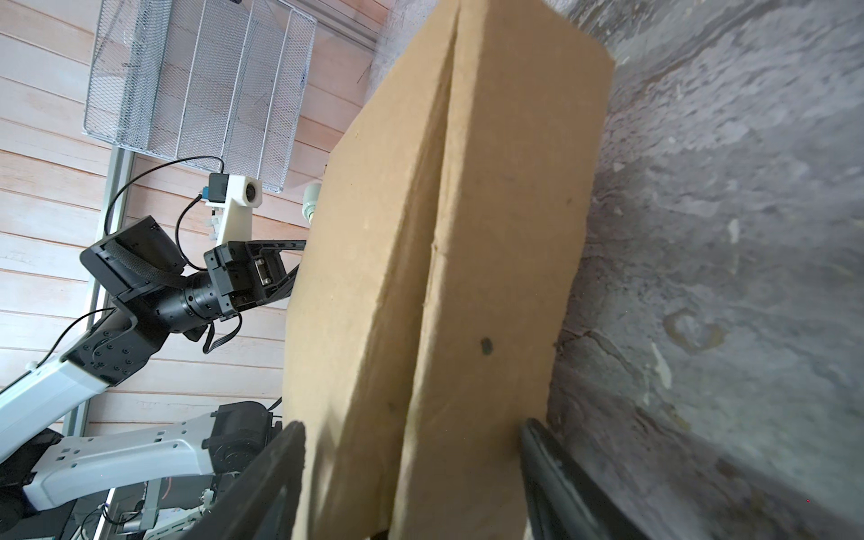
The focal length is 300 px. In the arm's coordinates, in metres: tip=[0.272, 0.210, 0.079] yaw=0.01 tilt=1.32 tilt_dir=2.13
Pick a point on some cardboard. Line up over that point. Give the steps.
Cardboard: at (460, 169)
Going straight down, the gripper lands at: (560, 437)
Offset right in the picture ≈ 0.053 m, ignoring height (the point only appears left of the landing spot because of the viewpoint)
Offset up in the picture ≈ 0.054 m
Picture right, in the arm's axes = (cos(yaw), sin(yaw)) = (cos(0.01), sin(0.01)) = (1.000, 0.010)
Picture up, in the arm's axes = (-sin(yaw), cos(yaw)) = (-0.010, 1.000)
Move = offset right · picture right + offset up · picture up = 0.053 · (1.000, 0.010) + 0.054 · (-0.010, 1.000) = (0.052, 0.055) m
Target = tip + move = (0.272, 0.210) + (0.052, 0.055) = (0.324, 0.265) m
Length of the move = √(0.052² + 0.055²) = 0.076 m
Lined up before the move (within 0.02 m)? 0.076 ≥ 0.02, so no
